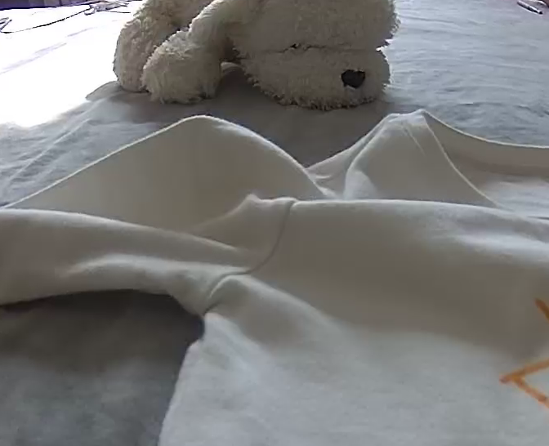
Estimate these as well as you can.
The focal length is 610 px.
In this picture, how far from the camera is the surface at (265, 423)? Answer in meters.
0.162 meters
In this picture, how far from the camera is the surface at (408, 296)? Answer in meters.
0.218 meters
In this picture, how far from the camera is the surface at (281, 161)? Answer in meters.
0.271 meters
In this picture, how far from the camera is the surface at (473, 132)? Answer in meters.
0.417 meters
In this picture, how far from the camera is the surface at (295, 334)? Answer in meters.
0.202 meters
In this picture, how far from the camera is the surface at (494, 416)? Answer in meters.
0.168 meters
